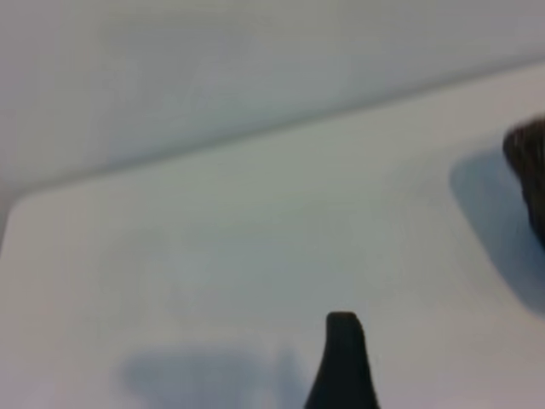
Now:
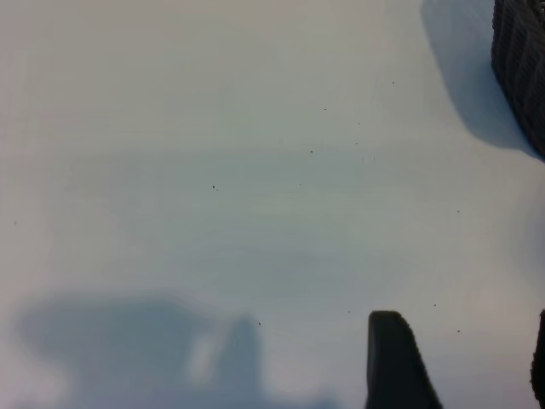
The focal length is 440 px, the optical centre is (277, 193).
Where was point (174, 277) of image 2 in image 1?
out of view
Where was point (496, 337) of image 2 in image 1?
out of view
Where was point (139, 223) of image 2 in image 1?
out of view
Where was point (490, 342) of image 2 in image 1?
out of view
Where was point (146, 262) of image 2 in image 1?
out of view
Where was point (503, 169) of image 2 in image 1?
out of view
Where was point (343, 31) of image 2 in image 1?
[370, 207]
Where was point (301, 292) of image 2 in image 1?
out of view
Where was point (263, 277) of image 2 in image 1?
out of view
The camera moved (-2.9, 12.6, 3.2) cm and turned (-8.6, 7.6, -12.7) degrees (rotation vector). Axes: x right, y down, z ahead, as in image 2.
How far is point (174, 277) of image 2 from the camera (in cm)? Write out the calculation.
Match in image 1: out of view, so can't triangulate
Estimated depth ≈ 34.3 cm
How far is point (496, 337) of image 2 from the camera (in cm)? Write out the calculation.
Match in image 1: out of view, so can't triangulate
Estimated depth ≈ 31.9 cm
